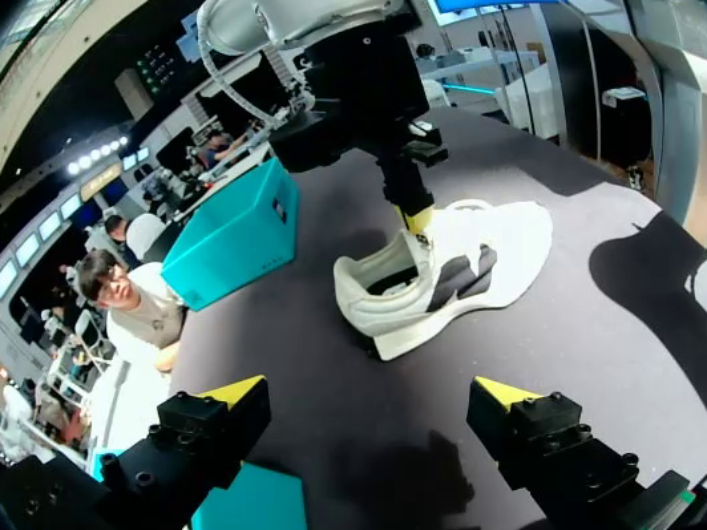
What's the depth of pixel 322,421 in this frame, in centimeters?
Its depth is about 28.8 centimeters.
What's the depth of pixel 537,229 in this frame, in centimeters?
Its depth is about 28.3 centimeters.
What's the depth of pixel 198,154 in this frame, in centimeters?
Its depth is about 468.5 centimeters.
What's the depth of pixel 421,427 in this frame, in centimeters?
Its depth is about 23.9 centimeters.
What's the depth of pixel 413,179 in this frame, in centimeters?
Its depth is about 22.5 centimeters.
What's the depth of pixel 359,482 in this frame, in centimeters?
Its depth is about 21.9 centimeters.
